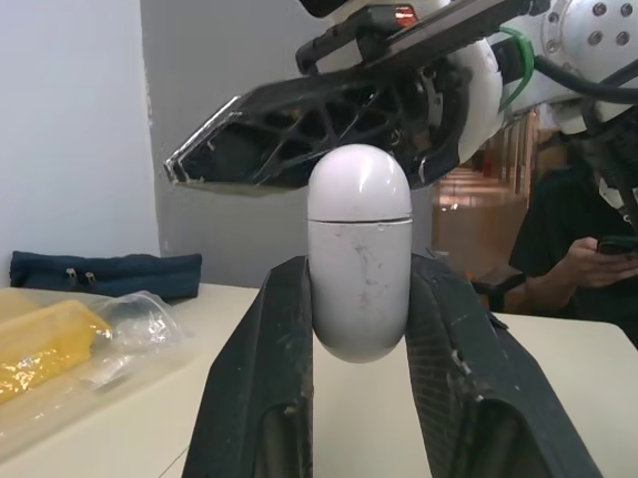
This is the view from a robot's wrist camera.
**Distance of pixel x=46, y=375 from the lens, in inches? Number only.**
16.7

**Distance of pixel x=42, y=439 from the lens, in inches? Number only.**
14.1

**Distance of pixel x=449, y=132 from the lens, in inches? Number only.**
6.1

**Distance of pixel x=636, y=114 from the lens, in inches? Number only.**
8.3

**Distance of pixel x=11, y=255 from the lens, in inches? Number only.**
24.2

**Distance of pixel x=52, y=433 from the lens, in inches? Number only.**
14.5

